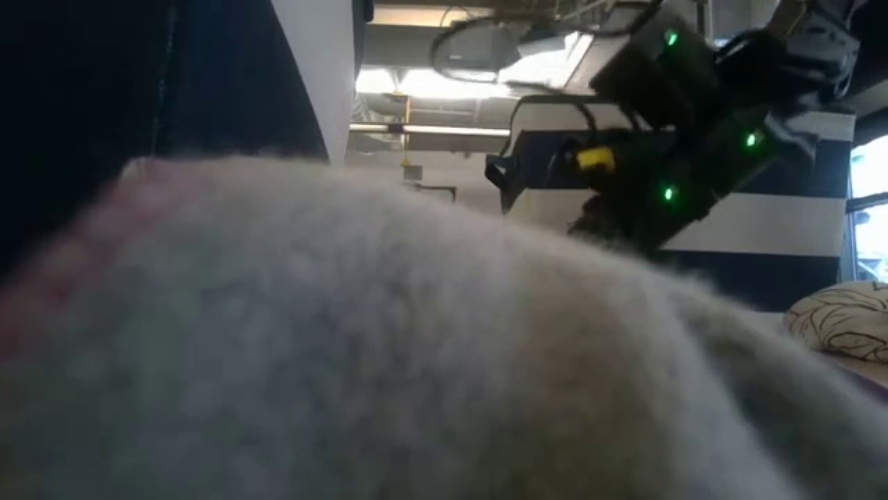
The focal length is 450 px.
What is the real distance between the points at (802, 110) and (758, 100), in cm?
2.7
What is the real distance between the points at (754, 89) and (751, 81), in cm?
0.6
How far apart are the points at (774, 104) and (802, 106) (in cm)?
1.6
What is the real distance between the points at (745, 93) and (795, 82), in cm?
3.0
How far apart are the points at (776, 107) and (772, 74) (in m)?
0.024
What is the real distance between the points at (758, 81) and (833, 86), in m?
0.045
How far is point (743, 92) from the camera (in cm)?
33.2
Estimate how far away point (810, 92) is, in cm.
30.8
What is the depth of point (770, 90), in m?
0.312
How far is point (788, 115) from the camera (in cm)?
32.1
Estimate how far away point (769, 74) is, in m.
0.310
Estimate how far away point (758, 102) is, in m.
0.324
